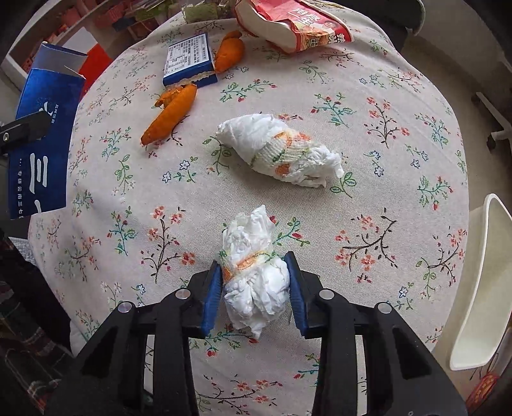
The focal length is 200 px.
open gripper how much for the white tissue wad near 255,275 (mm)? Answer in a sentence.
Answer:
A gripper closing on the white tissue wad near 255,275 needs an opening of about 34 millimeters.
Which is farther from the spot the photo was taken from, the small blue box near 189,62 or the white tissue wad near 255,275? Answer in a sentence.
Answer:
Between the small blue box near 189,62 and the white tissue wad near 255,275, the more distant from the lens is the small blue box.
